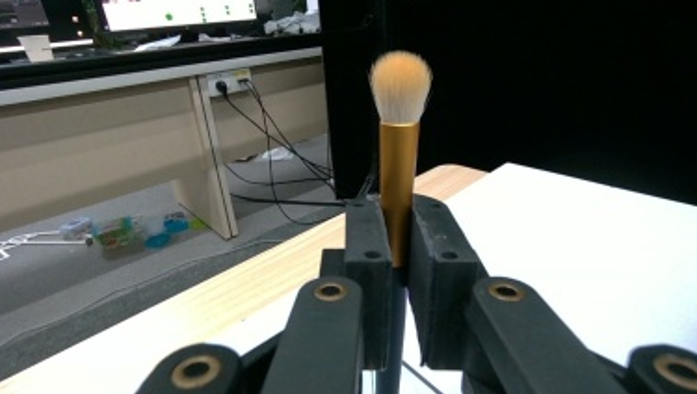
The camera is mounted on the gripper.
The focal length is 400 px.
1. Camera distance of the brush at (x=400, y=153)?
9 cm
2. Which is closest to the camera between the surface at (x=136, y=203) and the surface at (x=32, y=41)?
the surface at (x=32, y=41)
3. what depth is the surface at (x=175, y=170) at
146 cm
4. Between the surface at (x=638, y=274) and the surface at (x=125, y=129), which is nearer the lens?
the surface at (x=638, y=274)
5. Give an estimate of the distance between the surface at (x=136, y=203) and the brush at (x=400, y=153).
223 cm
